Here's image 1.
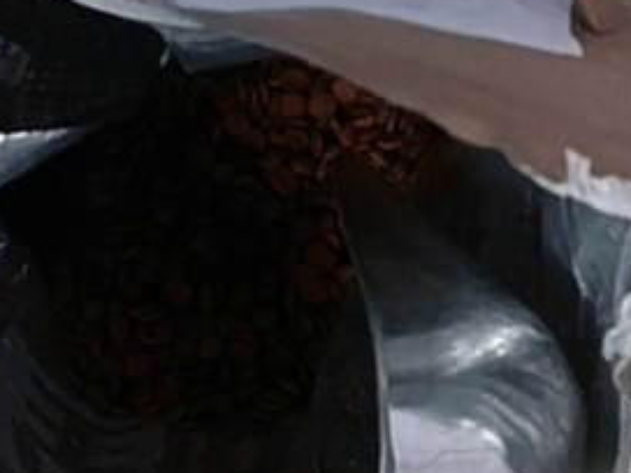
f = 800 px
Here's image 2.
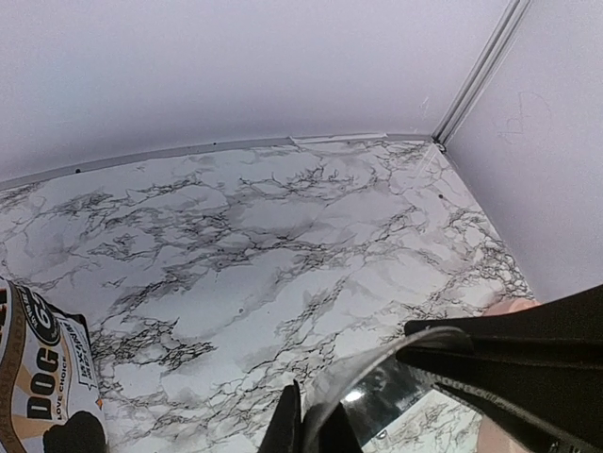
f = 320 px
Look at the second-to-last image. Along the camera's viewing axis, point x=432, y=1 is 10 cm out.
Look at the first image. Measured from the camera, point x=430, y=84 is 7 cm away.
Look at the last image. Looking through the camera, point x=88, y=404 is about 21 cm away.
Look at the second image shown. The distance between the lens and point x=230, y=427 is 29 cm.
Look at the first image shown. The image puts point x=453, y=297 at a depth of 11 cm.
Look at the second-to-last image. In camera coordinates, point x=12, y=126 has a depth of 9 cm.
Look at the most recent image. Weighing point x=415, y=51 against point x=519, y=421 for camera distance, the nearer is point x=519, y=421.
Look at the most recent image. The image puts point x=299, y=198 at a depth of 50 cm.
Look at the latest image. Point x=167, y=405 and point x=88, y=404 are 10 cm apart.
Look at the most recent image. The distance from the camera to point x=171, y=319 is 35 cm.
